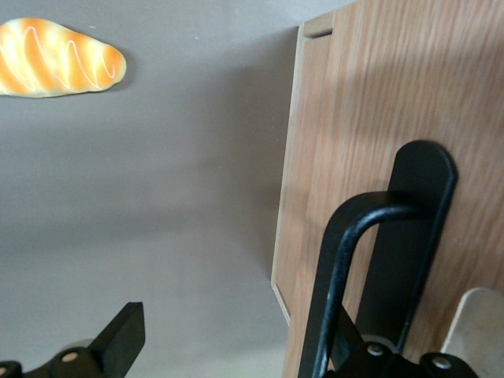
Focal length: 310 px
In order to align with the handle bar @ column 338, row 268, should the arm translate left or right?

right

